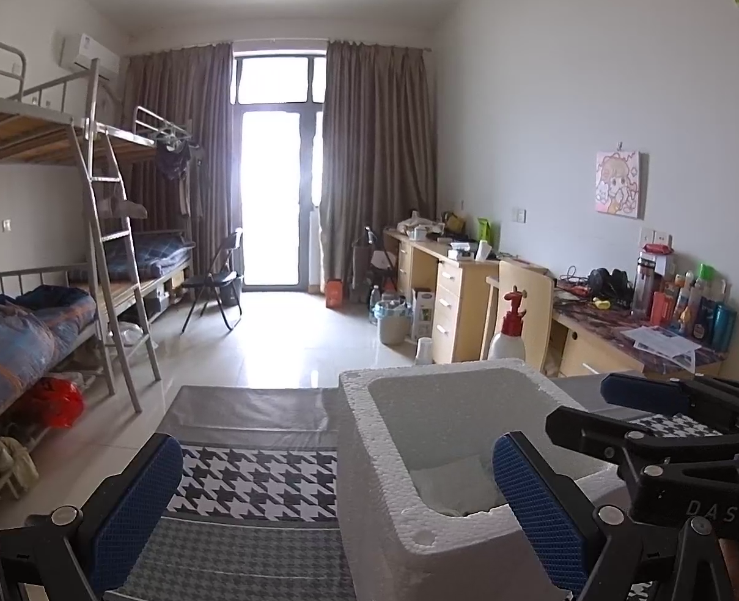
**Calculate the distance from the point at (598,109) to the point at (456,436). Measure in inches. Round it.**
around 75 inches

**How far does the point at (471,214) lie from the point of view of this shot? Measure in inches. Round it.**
around 120 inches

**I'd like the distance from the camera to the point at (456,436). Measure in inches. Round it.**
around 12 inches

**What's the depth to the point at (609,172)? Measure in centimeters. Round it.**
around 144 centimeters

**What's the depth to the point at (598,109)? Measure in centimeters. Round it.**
around 144 centimeters

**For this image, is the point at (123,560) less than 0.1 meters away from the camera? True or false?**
true

